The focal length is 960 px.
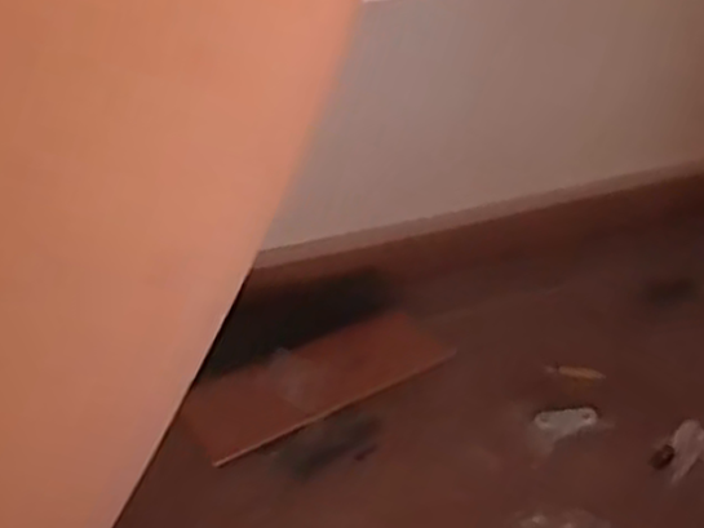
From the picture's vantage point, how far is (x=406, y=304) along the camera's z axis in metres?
0.699

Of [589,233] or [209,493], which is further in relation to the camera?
[589,233]

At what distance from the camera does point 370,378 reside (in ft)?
2.105

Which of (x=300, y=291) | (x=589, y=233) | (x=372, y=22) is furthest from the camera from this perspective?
(x=589, y=233)

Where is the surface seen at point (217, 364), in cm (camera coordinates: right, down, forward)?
(-8.7, 6.6, 63.6)

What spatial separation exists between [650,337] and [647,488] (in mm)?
136

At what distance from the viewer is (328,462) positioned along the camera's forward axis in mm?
586

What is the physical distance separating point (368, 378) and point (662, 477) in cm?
20.0

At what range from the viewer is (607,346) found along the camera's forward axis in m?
0.652

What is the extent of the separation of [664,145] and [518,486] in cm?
35.1

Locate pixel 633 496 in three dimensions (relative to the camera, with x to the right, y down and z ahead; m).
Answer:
(0.166, 0.137, 0.550)

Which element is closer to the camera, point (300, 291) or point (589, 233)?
point (300, 291)

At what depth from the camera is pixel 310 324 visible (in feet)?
2.224

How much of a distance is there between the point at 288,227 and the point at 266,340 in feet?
0.257

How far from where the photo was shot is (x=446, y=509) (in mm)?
557

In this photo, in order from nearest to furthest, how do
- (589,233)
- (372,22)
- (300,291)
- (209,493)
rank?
(209,493) → (372,22) → (300,291) → (589,233)

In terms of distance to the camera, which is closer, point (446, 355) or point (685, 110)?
point (446, 355)

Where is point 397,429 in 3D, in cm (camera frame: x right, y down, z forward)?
(2.9, 10.5, 60.6)

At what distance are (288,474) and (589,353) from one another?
0.731 feet

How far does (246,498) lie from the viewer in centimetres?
56.1

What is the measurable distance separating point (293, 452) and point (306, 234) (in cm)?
16.0

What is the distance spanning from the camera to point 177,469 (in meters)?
0.563

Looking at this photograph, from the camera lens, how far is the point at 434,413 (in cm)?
61.5
